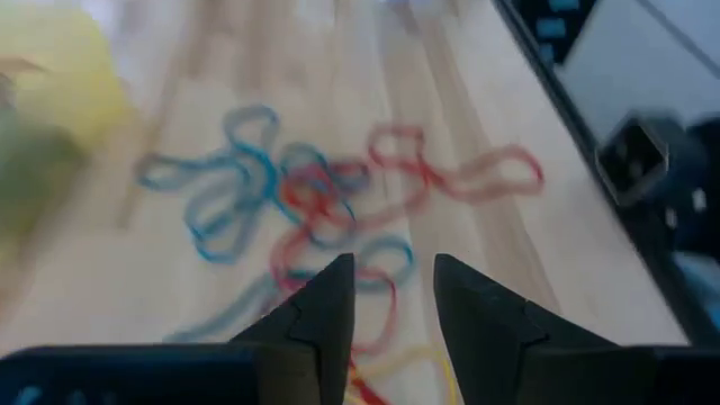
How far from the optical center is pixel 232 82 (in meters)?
0.318

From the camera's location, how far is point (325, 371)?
0.063m

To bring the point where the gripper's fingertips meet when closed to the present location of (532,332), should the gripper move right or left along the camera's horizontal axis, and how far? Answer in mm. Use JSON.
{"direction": "right", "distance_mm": 19}

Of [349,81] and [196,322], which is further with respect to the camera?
[349,81]

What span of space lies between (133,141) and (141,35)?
15.5 centimetres

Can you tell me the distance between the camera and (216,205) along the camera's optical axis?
24.1 cm

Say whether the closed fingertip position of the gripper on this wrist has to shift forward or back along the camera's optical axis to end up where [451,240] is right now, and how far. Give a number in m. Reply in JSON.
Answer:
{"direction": "forward", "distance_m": 0.120}

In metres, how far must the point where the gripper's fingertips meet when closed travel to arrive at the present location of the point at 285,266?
0.122

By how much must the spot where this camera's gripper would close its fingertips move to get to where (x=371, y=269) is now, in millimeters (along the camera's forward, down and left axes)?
(107, 19, 5)

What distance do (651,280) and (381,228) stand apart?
166 mm

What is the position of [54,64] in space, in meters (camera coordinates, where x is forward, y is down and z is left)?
(0.227, -0.089, 0.194)

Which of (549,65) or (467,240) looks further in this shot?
(549,65)

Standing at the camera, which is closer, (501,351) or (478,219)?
(501,351)

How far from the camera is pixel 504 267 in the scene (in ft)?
0.720

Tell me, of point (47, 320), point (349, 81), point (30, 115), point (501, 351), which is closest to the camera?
point (501, 351)

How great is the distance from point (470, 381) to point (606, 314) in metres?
0.170

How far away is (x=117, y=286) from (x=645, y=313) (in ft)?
0.988

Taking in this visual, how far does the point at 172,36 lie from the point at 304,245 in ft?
0.918

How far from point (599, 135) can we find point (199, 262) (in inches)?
11.96

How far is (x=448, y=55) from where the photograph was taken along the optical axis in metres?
0.350

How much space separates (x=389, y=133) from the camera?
0.285 metres

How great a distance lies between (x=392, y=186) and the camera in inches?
9.99

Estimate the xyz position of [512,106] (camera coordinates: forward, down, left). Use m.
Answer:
(0.308, -0.084, -0.127)

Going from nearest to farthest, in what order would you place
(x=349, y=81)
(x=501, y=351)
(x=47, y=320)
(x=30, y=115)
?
(x=501, y=351) → (x=47, y=320) → (x=30, y=115) → (x=349, y=81)

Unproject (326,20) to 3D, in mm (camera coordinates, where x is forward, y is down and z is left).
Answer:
(383, -195, 38)

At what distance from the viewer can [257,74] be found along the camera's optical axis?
0.325 m

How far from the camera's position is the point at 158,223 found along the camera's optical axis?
23.2cm
